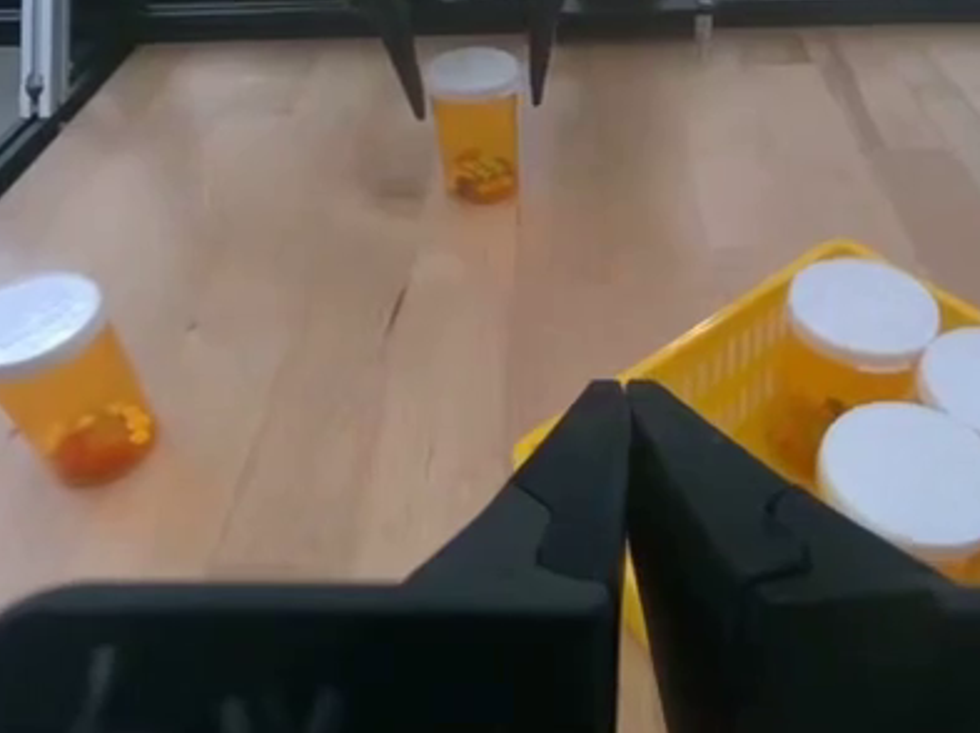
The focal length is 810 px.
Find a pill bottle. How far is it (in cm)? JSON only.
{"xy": [36, 345], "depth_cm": 25.4}
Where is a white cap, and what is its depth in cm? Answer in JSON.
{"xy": [911, 472], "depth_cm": 20.7}
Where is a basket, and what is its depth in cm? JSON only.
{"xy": [711, 365], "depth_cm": 26.8}
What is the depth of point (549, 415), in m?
0.313
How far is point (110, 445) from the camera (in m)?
0.289
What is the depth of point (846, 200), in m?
0.413
